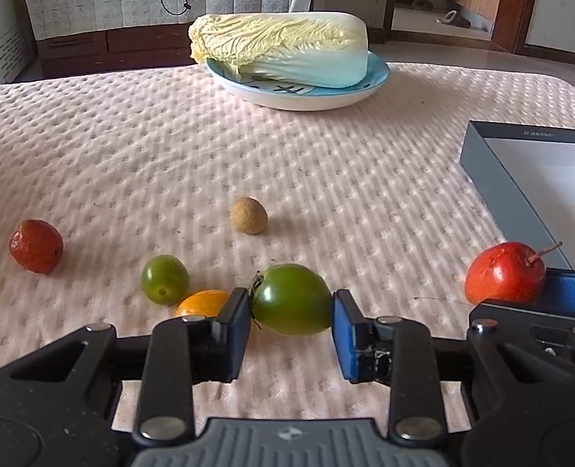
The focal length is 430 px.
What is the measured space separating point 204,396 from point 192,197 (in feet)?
0.512

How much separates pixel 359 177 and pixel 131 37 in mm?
1561

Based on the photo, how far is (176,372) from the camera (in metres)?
0.080

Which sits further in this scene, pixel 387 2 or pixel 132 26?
pixel 387 2

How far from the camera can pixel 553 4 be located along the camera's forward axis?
2.068 m

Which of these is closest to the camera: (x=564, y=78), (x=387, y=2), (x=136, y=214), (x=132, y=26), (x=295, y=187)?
(x=136, y=214)

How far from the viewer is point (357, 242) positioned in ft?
0.921

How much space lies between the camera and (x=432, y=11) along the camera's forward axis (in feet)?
9.615

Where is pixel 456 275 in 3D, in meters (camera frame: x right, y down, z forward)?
(0.108, 0.028, 0.263)

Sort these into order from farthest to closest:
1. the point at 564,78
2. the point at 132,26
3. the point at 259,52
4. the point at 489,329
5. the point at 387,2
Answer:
the point at 564,78, the point at 387,2, the point at 132,26, the point at 259,52, the point at 489,329

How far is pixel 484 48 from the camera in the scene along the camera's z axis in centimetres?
232.9

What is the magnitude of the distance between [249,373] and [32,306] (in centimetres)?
13.5

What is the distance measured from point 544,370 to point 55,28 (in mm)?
1891

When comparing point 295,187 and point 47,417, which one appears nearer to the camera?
point 47,417

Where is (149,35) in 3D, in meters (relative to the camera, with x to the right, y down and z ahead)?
(-0.555, -0.783, 1.536)

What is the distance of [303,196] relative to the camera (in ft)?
1.037

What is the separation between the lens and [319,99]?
15.34 inches

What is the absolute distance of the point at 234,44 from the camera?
41.5cm

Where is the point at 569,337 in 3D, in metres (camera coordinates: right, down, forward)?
(0.081, 0.032, 0.104)

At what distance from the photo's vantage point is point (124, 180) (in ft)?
1.042

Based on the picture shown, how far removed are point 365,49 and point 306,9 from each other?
4.439 ft
